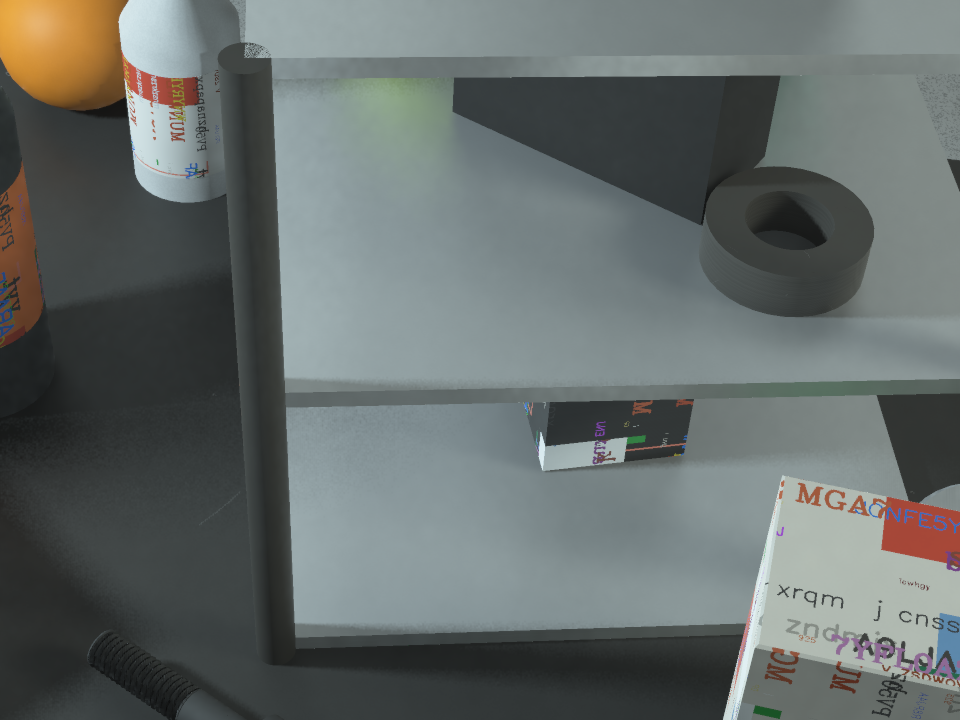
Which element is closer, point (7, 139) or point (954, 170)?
point (7, 139)

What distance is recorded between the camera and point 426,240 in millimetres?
676

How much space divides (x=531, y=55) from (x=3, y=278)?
1.004ft

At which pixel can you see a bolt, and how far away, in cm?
(155, 681), 68.2 cm

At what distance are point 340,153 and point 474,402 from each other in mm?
132

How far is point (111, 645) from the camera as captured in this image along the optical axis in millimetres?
691

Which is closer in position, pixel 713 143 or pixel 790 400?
pixel 713 143

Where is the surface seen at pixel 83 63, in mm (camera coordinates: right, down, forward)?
(-191, -143, 901)

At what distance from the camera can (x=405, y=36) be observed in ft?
1.75

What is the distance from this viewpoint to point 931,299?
666 millimetres

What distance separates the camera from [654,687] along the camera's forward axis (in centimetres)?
71.5

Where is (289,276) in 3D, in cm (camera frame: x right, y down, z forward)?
(-6.7, -2.9, 65.9)

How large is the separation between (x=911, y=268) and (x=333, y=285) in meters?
0.21

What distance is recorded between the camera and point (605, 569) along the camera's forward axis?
745mm

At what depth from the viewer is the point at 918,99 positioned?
74.9cm

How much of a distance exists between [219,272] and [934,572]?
46.0 cm

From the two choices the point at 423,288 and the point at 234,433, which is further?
the point at 234,433

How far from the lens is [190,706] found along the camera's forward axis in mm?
673
